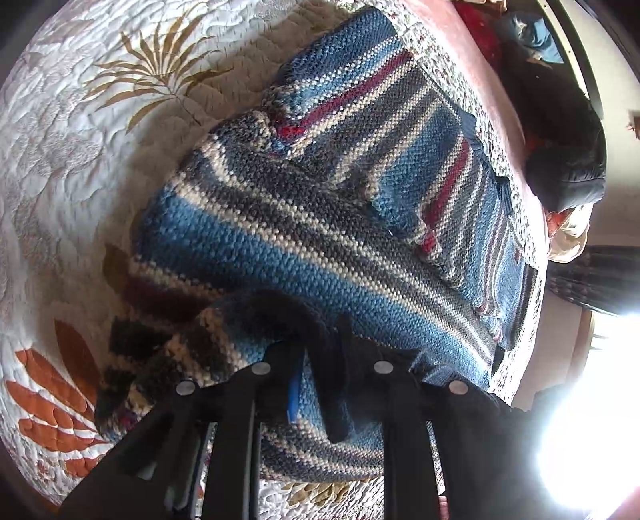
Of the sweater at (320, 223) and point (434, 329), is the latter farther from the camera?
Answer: Yes
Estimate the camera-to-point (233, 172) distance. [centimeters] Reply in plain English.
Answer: 10.3 centimetres or so.
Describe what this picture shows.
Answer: A black gripper reaches toward a folded, striped knit garment lying on a quilted bed cover, with bright light coming in at one side.
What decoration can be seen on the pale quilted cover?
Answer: It has leaf designs in golden and rusty orange tones.
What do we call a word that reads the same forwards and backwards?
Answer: It is called a palindrome.
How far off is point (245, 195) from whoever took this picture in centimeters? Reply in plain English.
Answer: About 10.8 centimetres.
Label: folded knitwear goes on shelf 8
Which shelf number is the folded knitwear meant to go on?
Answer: Shelf 8
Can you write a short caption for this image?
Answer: A robotic gripper takes hold of striped knitwear on a leafy quilt.
